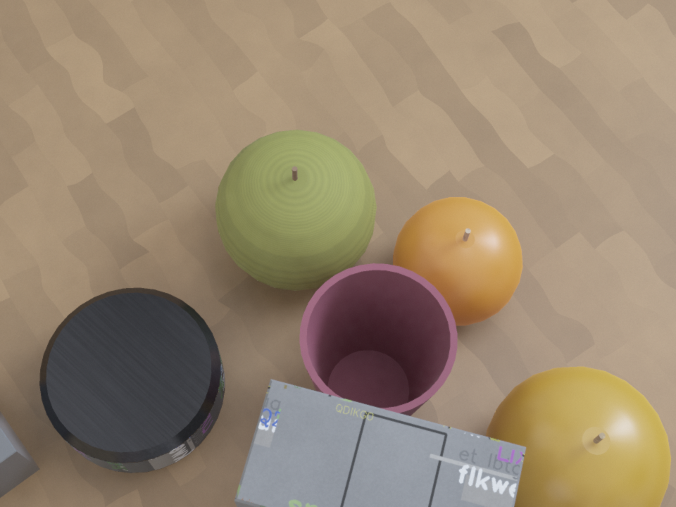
Input: Estimate how far from the lens the spot at pixel <618, 112> is. [millimeters] Leave out the unit.
Output: 599
Input: Estimate how far from the lens the cup located at <379, 338> is. [millimeters] Leave out the unit.
Output: 527
Input: Estimate how far from the lens the can located at <133, 379> is. [millimeters] Leave out the unit.
Output: 501
Input: Estimate how far from the lens the spot at pixel <524, 490> is. [millimeters] Leave out the unit.
Output: 461
